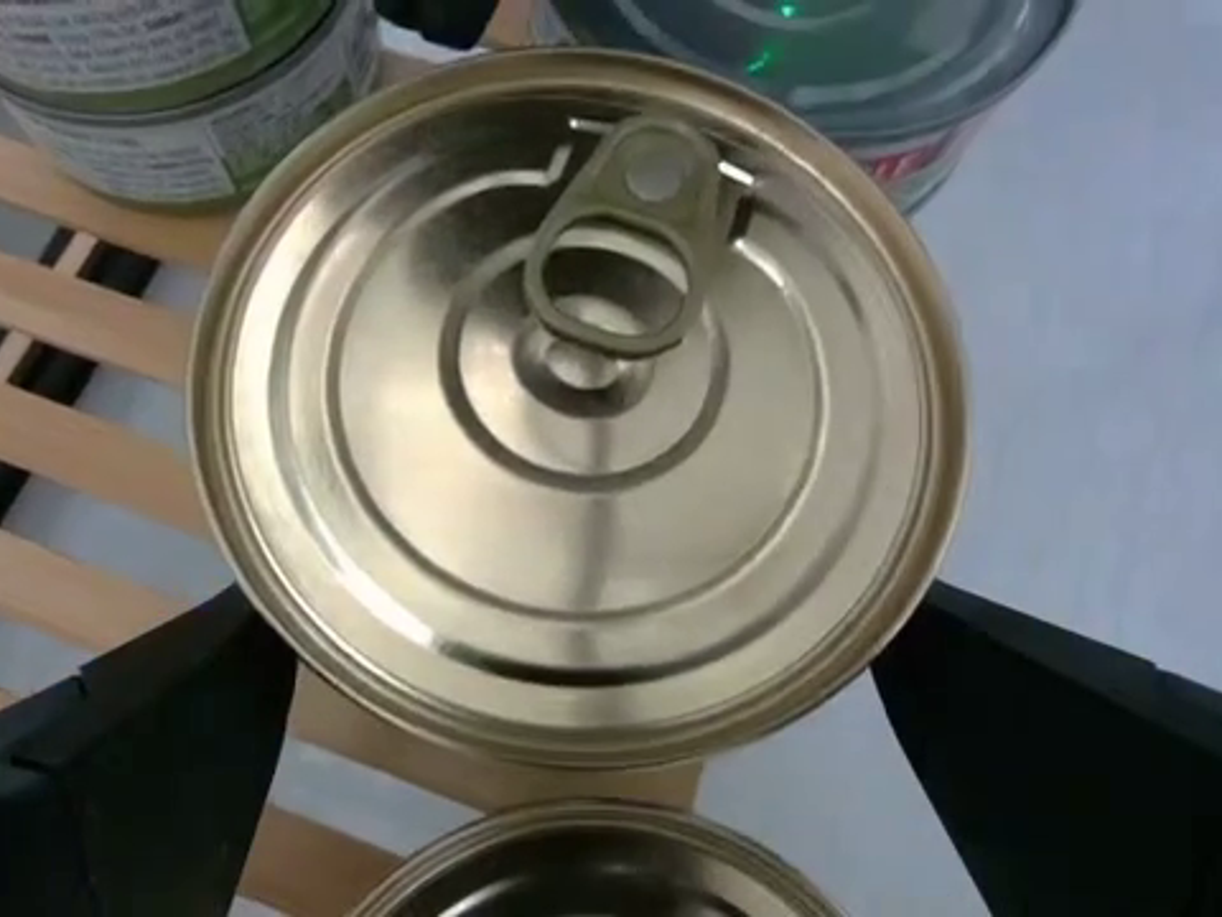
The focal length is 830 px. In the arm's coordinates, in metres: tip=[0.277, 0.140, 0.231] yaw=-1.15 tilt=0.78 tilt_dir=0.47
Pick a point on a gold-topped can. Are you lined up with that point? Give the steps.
Gold-topped can: pixel (576, 393)
Spot straight below the gripper: (582, 609)
Error right in the picture ≈ -0.001 m
Error up in the picture ≈ 0.020 m
Picture right, in the arm's axes = (cos(yaw), sin(yaw)) = (cos(-1.15), sin(-1.15)) = (0.408, -0.913)
Picture up, in the arm's axes = (-sin(yaw), cos(yaw)) = (0.913, 0.408)
Move = error right × picture right + error up × picture up = -0.001 × (0.408, -0.913) + 0.020 × (0.913, 0.408) = (0.018, 0.009) m
Target = tip + move = (0.277, 0.140) + (0.018, 0.009) = (0.295, 0.149) m
Length of the move = √(0.018² + 0.009²) = 0.02012 m
Lined up (within 0.02 m)? 0.02012 ≥ 0.02, so no
